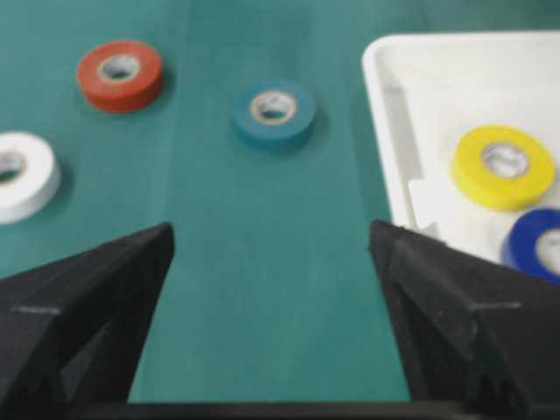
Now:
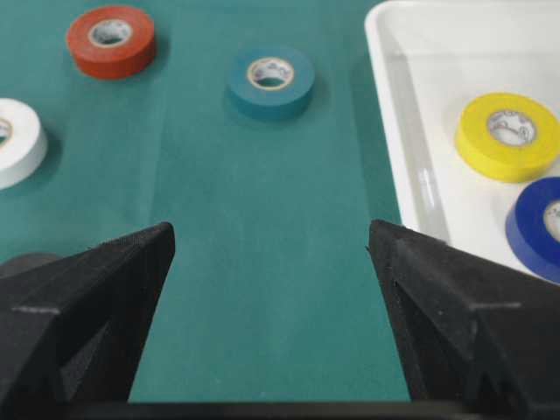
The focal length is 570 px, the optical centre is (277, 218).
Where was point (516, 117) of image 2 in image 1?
[509, 150]
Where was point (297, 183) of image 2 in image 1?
[299, 213]
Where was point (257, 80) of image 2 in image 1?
[260, 113]
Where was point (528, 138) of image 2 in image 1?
[521, 170]
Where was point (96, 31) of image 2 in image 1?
[106, 66]
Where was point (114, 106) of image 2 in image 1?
[123, 139]
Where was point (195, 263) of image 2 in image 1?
[202, 291]
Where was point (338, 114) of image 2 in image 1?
[338, 146]
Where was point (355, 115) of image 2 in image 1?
[355, 146]
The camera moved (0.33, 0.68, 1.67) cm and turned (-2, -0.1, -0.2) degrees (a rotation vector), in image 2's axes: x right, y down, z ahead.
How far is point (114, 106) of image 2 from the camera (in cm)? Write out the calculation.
Same point in image 1: (123, 139)
Lens distortion: small
Corrected for the turn = (123, 139) rotated by (2, 0.1, 0.2) degrees = (124, 118)
Shift in y = 118 - 106 = 12 px
Pixels from centre = 118 - 218 = -100 px
Depth = (focal length * move down - pixels from centre * move ahead) / shift = (570 * 0.68 - (-100) * 1.67) / 12 = (387.6 - (-167)) / 12 = 554.6 / 12 = 46.2 cm
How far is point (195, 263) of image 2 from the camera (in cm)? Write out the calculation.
Same point in image 1: (202, 291)
Lens distortion: small
Corrected for the turn = (202, 291) rotated by (2, 0.1, 0.2) degrees = (203, 271)
Shift in x = 203 - 195 = 8 px, too small to triangulate
Depth ~ 37.8 cm
